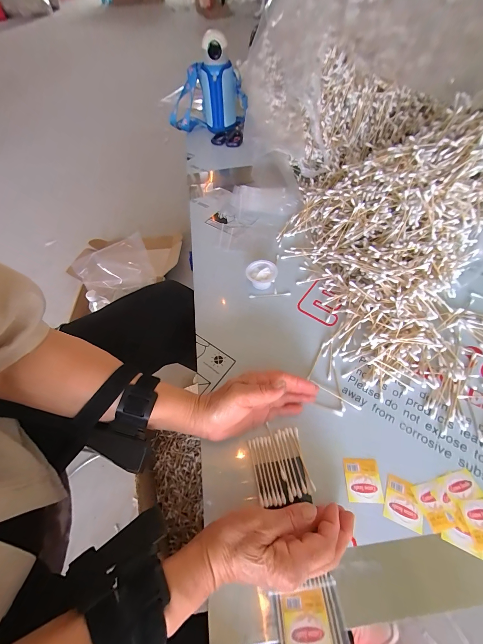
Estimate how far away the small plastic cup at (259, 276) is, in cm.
47.4
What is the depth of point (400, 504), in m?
0.292
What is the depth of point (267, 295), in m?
0.461
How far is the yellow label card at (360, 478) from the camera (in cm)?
30.9
